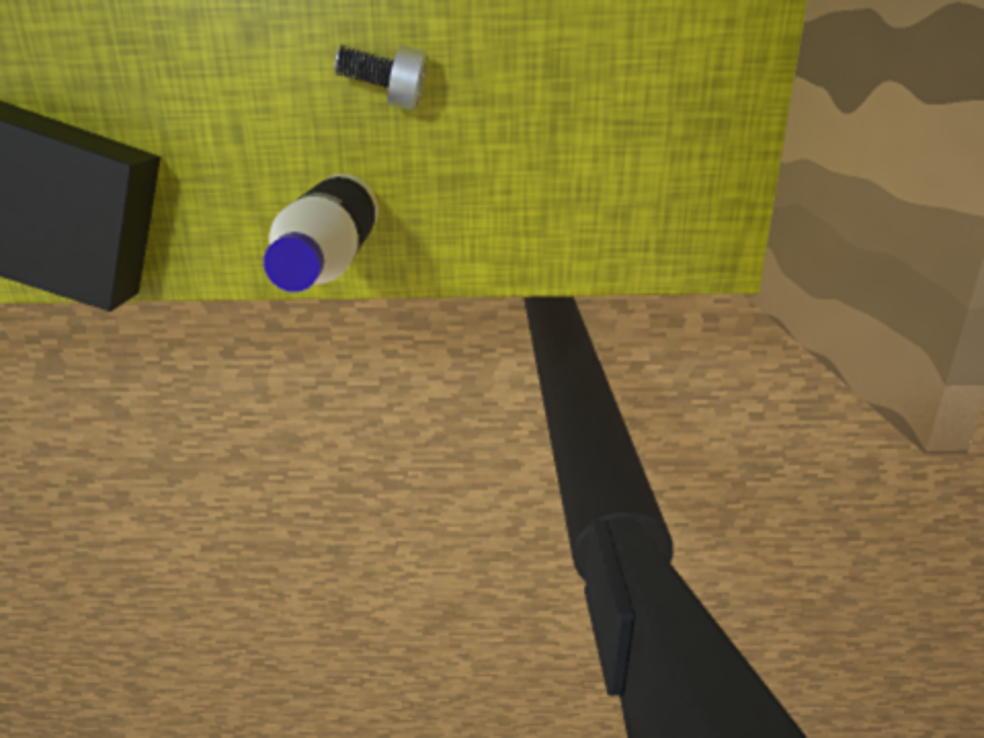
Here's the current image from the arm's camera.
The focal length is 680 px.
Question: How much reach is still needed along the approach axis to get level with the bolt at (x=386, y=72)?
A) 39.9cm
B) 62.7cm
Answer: A

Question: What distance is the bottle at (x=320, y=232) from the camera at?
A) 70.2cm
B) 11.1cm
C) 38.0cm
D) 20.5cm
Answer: C

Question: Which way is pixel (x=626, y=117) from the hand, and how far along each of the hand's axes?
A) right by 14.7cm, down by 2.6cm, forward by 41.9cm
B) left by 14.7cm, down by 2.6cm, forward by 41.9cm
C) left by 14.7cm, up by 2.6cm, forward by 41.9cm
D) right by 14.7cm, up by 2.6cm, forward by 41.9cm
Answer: D

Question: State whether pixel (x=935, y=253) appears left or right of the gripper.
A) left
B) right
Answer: B

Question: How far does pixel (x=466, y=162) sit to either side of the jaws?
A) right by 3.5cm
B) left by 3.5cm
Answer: A

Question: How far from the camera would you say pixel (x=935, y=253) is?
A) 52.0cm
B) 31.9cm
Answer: B

